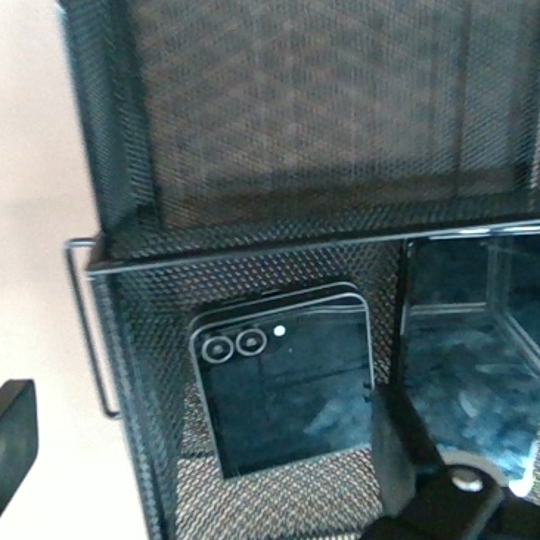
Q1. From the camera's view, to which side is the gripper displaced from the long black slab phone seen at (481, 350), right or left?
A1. left

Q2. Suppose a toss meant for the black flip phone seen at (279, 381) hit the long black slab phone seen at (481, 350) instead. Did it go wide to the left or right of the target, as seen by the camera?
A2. right

